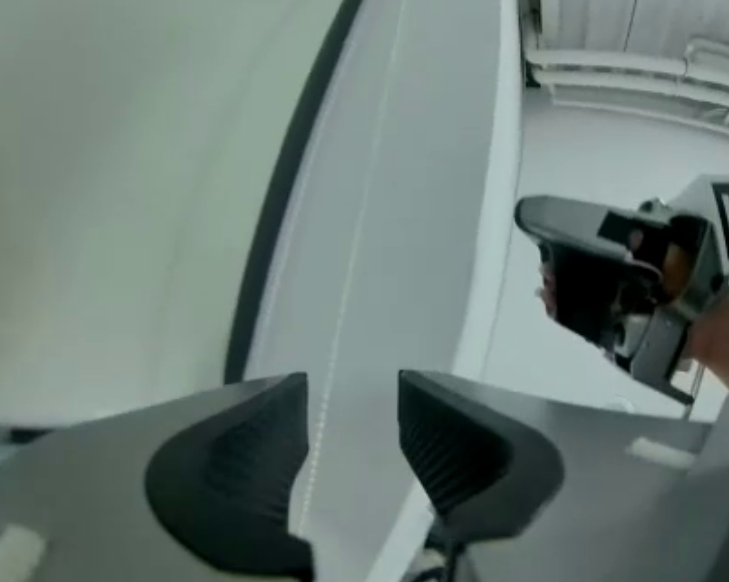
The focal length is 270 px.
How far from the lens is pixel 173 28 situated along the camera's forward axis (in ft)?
0.49

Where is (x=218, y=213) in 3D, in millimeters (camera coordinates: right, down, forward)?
(-153, -78, 258)

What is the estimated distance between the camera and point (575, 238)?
147mm

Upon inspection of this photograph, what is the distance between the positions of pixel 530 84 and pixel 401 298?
2.16 meters

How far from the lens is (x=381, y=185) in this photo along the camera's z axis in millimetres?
261

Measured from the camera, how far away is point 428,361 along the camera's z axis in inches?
9.02

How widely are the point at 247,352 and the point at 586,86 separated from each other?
229.0 centimetres

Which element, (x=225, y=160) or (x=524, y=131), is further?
(x=524, y=131)

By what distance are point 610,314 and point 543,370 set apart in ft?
5.05

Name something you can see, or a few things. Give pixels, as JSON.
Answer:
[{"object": "cord", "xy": [336, 323]}]

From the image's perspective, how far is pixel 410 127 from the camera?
248 mm

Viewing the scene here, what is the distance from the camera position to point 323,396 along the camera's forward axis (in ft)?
0.92

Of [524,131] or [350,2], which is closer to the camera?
[350,2]

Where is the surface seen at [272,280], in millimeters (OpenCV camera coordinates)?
(-112, -12, 327)

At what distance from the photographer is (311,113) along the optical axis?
0.998 ft

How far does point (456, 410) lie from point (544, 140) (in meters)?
2.04

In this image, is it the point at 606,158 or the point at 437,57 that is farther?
the point at 606,158

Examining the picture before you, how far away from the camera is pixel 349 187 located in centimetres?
28.1
